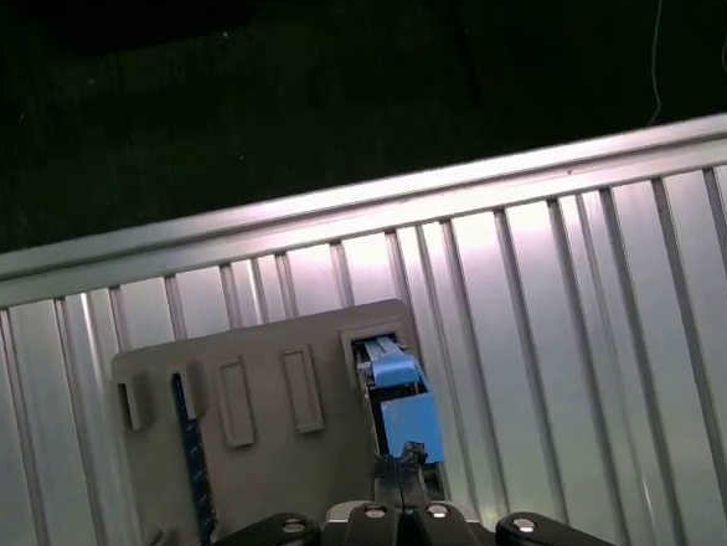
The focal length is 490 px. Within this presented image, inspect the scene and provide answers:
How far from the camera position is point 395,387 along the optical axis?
0.643ft

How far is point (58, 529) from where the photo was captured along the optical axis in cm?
33.3

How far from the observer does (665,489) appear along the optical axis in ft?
1.137

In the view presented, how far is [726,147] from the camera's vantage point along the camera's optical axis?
14.05 inches

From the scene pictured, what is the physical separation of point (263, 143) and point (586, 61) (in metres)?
0.801

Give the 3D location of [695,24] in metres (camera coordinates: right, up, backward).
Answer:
(0.826, 0.619, -1.208)

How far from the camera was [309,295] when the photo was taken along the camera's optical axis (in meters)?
0.345

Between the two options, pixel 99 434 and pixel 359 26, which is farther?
pixel 359 26

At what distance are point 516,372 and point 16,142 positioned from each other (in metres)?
1.254

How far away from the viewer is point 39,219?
112.0 cm

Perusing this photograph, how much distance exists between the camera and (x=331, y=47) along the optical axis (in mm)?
1153

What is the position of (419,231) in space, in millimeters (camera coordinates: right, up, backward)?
(40, 30, -351)

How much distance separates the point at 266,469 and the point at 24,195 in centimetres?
111.2

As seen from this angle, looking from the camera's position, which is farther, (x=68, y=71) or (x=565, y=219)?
(x=68, y=71)

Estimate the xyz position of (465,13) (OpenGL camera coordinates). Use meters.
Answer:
(0.246, 0.625, -1.172)

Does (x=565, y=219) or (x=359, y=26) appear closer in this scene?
(x=565, y=219)

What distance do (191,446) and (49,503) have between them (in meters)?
0.117

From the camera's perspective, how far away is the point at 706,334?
0.350 meters

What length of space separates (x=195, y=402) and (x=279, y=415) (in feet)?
0.182

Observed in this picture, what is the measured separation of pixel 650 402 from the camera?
1.141 ft

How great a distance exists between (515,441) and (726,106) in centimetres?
126.8
